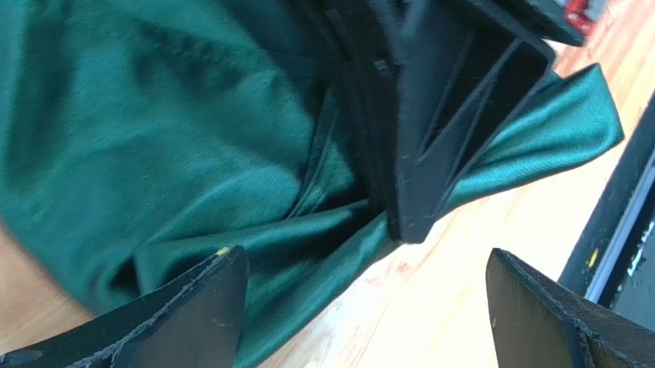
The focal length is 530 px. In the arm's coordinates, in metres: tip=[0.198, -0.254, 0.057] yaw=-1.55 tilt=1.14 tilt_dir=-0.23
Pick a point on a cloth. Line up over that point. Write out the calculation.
Cloth: pixel (114, 65)
Spot straight below the gripper: (313, 272)
Error right in the image ≈ -0.069 m
Error up in the image ≈ 0.064 m
Image right, in the arm's axes = (cos(yaw), sin(yaw)) = (cos(-1.55), sin(-1.55)) = (0.021, -1.000)
Image up, in the arm's axes = (-sin(yaw), cos(yaw)) = (1.000, 0.021)
Move = error right × image right + error up × image up = -0.069 × (0.021, -1.000) + 0.064 × (1.000, 0.021) = (0.063, 0.070) m
New position = tip + move = (0.198, -0.254) + (0.063, 0.070) = (0.261, -0.184) m
Length of the move = √(0.063² + 0.070²) = 0.094 m
Already lined up (within 0.02 m)? 0.094 ≥ 0.02, so no
